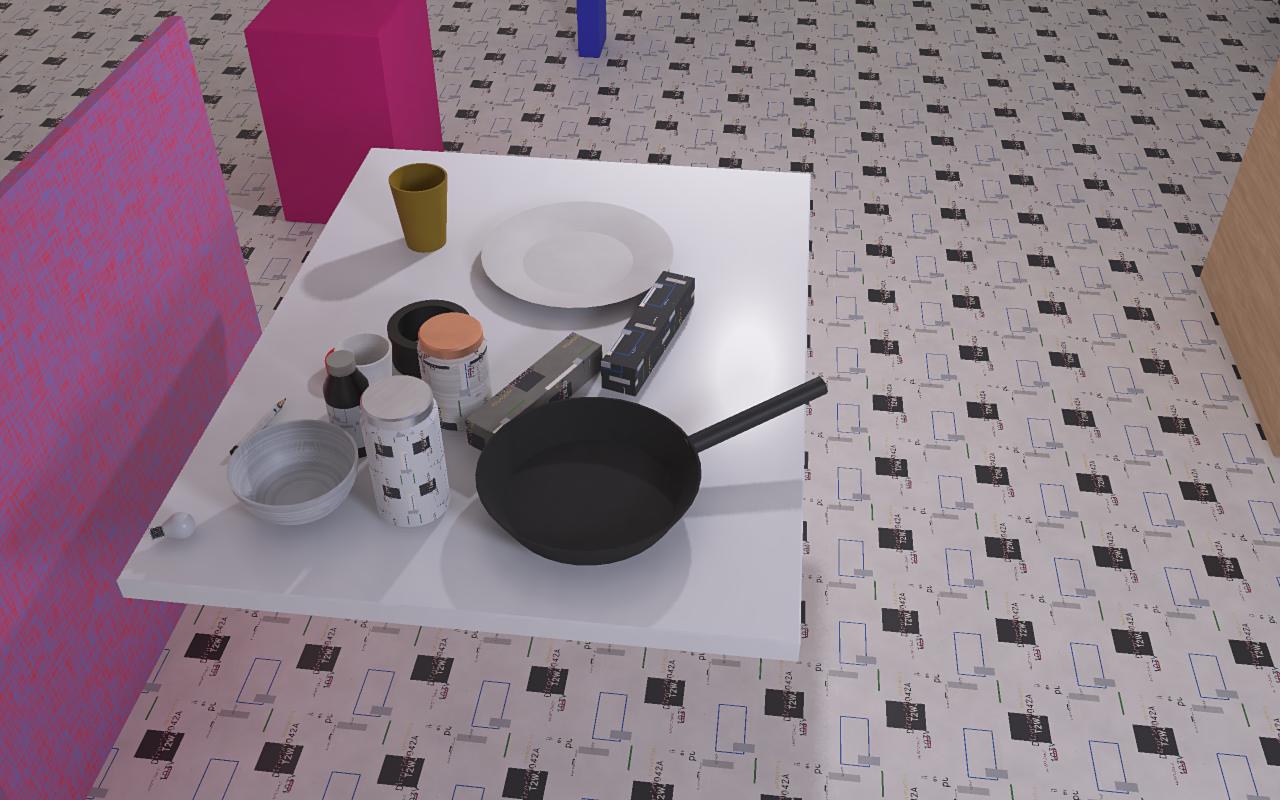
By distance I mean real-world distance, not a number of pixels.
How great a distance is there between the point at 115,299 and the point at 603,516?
2.763 ft

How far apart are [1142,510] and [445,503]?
1.40 metres

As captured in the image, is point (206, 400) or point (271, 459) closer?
point (271, 459)

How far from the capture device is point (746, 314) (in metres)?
1.58

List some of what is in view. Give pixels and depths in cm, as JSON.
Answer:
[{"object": "box", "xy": [647, 334], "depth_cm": 147.3}]

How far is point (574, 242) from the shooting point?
66.87 inches

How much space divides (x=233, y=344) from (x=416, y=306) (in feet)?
2.35

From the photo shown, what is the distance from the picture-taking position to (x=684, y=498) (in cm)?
128.5

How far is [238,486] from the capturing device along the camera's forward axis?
1.28 meters

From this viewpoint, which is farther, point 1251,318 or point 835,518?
point 1251,318

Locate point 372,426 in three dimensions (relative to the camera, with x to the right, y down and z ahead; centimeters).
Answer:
(-26.5, 2.6, 120.2)

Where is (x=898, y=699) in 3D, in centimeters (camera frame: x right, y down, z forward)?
(39.3, 45.6, 184.5)

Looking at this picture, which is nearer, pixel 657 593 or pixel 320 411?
pixel 657 593

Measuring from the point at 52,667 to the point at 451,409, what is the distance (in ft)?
2.30

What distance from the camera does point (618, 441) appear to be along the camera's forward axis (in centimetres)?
138.1

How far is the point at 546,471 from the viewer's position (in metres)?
1.34

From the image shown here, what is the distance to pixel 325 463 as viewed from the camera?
1338 millimetres

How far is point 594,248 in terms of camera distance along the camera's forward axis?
168.7 centimetres
